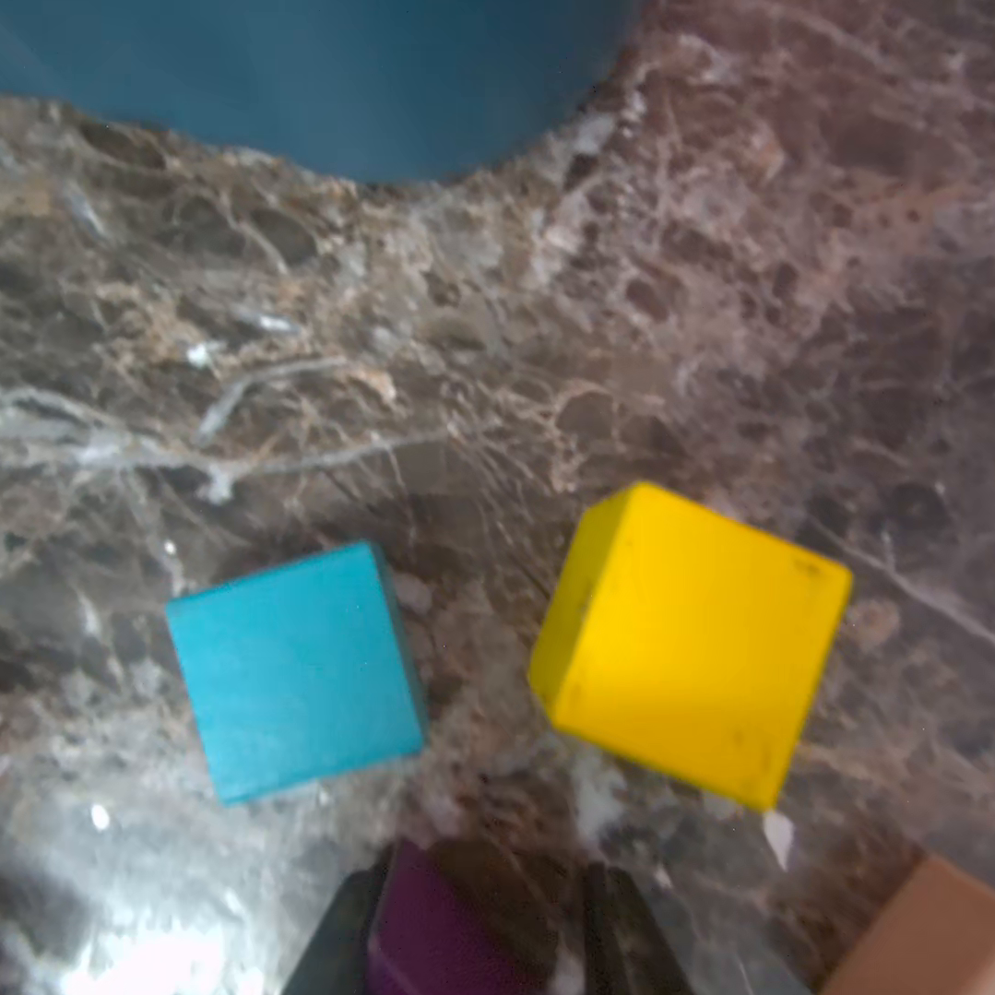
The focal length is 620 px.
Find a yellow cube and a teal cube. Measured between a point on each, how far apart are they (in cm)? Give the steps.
Yellow cube: at (691, 646), depth ~ 7.4 cm
Teal cube: at (298, 674), depth ~ 8.7 cm
Offset across the image ~ 5.1 cm
Depth offset = 8.7 - 7.4 = 1.3 cm
Straight-line distance = sqrt(offset across the image**2 + depth offset**2) = sqrt(5.1**2 + 1.3**2) = 5.3 cm
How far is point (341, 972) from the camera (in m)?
0.072
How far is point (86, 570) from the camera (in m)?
0.100
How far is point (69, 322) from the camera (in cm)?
10.1
